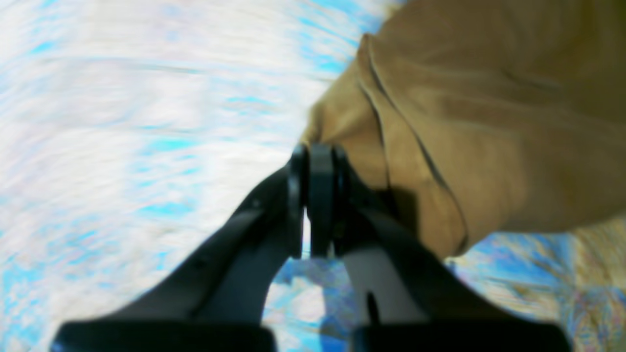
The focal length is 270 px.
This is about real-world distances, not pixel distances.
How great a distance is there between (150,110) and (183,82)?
0.154 feet

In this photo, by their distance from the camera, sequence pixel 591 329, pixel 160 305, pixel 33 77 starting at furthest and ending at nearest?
pixel 33 77 > pixel 591 329 > pixel 160 305

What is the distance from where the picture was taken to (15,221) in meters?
0.282

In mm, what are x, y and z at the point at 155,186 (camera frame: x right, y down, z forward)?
(-173, 8, 281)

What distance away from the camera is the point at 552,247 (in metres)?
0.250

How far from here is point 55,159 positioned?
28.7 cm

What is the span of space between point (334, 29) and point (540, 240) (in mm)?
301

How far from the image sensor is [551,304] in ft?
0.812

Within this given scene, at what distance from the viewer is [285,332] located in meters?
0.261

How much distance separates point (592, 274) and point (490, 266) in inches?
3.67

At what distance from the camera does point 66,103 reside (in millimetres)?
293

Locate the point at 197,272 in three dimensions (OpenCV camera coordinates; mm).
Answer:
(-27, 21, 60)

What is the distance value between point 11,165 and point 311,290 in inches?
14.15

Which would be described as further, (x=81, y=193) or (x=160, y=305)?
(x=81, y=193)

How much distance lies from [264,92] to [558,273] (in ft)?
1.125

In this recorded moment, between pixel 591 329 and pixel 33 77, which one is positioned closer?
pixel 591 329

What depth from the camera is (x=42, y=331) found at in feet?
0.881

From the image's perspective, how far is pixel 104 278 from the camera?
27.2 centimetres

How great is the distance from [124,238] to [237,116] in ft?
0.572

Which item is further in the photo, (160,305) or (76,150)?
(76,150)

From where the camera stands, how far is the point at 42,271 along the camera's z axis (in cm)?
27.5

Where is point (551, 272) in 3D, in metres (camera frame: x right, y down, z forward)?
(0.222, 0.089, 0.250)

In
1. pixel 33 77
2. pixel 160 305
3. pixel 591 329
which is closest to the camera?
pixel 160 305
